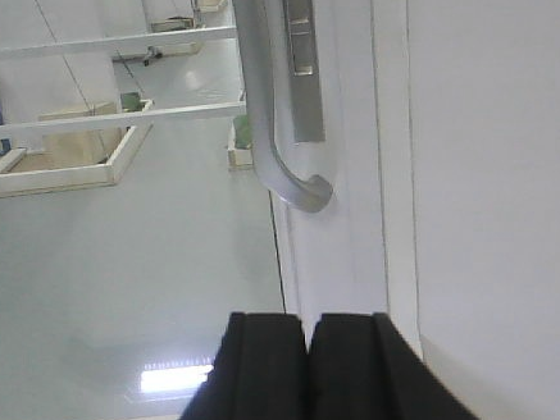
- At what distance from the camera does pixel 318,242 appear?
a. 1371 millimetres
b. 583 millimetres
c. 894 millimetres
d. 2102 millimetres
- b
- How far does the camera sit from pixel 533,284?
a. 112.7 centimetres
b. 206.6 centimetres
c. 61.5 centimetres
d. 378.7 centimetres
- c
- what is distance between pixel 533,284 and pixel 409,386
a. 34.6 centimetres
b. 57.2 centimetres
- b
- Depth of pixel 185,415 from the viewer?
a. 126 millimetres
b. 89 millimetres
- b
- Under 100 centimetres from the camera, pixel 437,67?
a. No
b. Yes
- b
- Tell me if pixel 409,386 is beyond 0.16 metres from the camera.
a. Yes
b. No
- b
